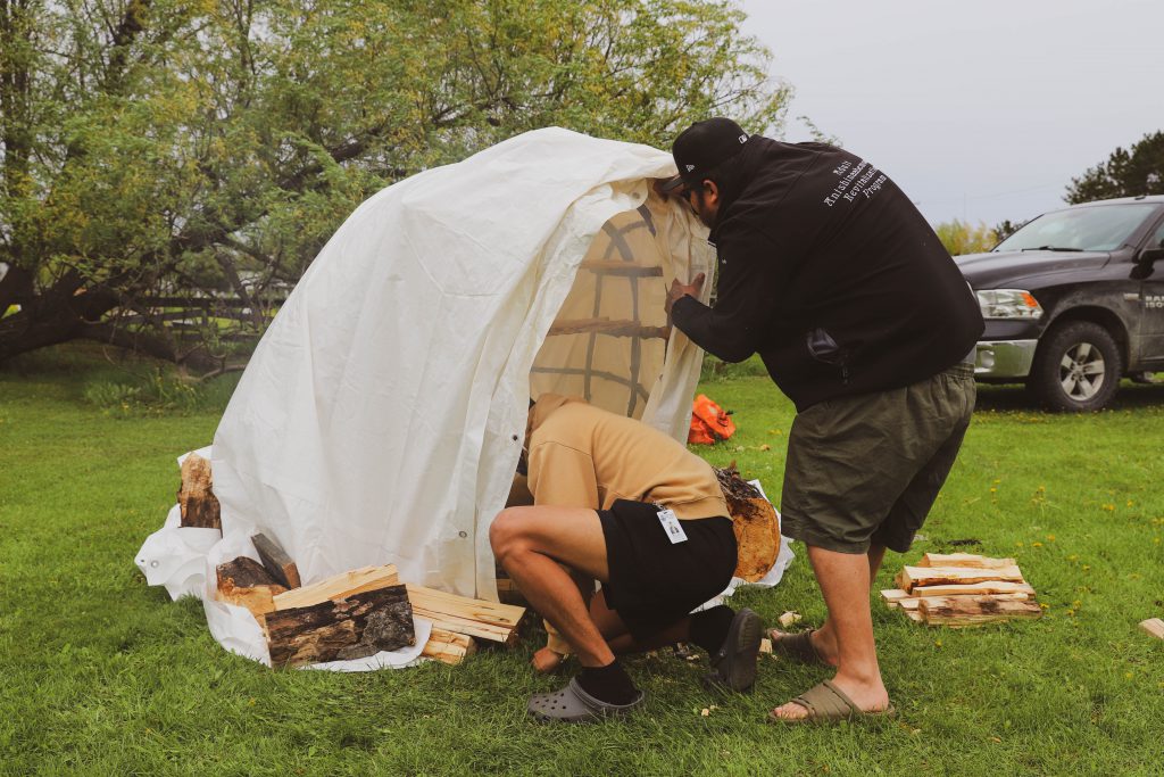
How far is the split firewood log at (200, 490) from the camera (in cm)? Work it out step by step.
Endpoints: (192, 451), (202, 528)
Real size ≈ 38.0 cm
Size in the image = √((202 - 192)² + (528 - 451)²) = 78 px
Focal length ≈ 930 px
Depth = focal length · real size / size in the image = 930 · 38.0 / 78 = 453.1 cm
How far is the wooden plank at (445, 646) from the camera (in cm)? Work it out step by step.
Endpoints: (427, 640), (475, 651)
Real size ≈ 18.3 cm
Size in the image = √((475 - 427)² + (651 - 640)²) = 49 px
Depth = focal length · real size / size in the image = 930 · 18.3 / 49 = 347.3 cm
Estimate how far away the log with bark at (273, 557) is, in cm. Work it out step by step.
Endpoints: (254, 534), (298, 588)
Real size ≈ 29.0 cm
Size in the image = √((298 - 254)² + (588 - 534)²) = 70 px
Depth = focal length · real size / size in the image = 930 · 29.0 / 70 = 385.3 cm
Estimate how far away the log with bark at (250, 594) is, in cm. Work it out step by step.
Endpoints: (215, 571), (274, 605)
Real size ≈ 27.3 cm
Size in the image = √((274 - 215)² + (605 - 571)²) = 68 px
Depth = focal length · real size / size in the image = 930 · 27.3 / 68 = 373.4 cm
